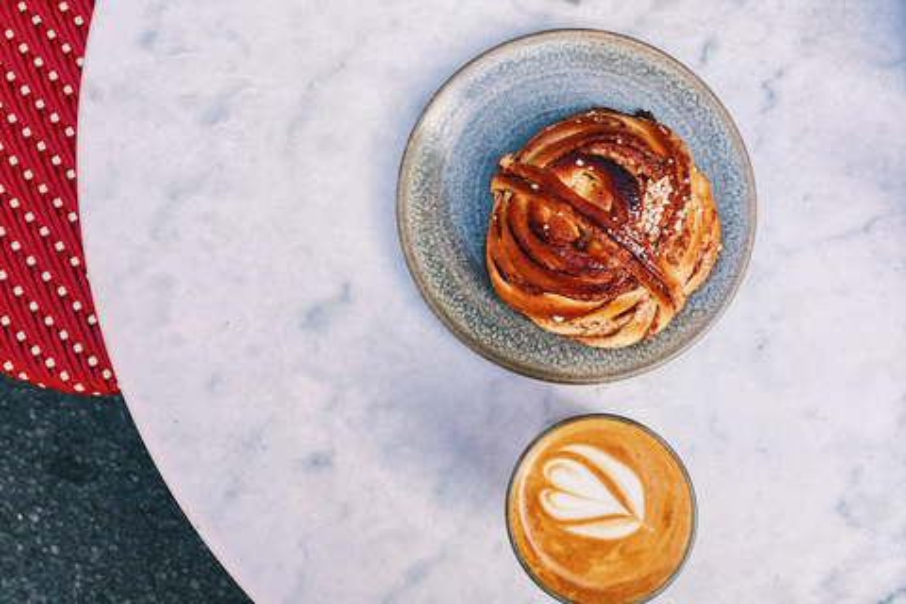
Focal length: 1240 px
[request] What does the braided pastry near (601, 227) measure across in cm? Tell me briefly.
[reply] I'd put it at 10.5 cm.
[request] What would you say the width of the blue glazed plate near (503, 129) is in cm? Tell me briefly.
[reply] Approximately 16.9 cm.
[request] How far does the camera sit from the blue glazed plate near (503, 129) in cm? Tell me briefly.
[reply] About 59.3 cm.
